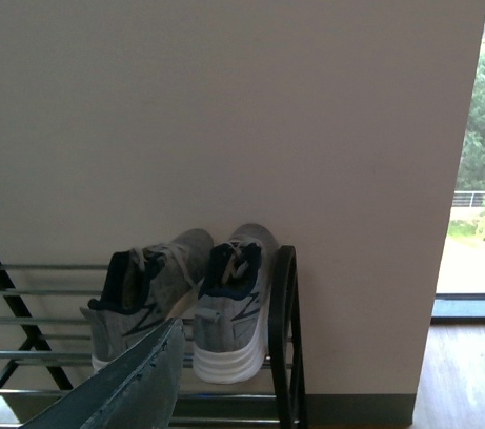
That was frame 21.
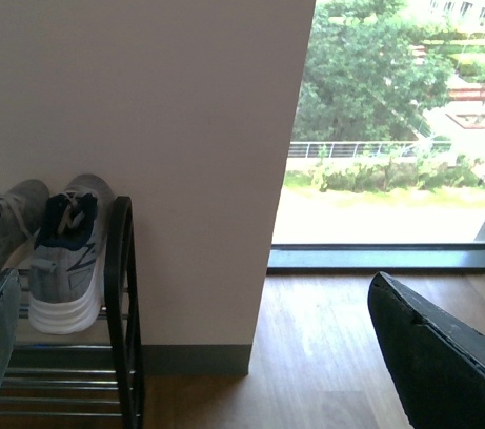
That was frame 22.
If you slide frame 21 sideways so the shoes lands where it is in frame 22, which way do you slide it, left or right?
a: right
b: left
b
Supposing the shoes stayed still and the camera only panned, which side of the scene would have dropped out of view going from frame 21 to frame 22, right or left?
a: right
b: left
b
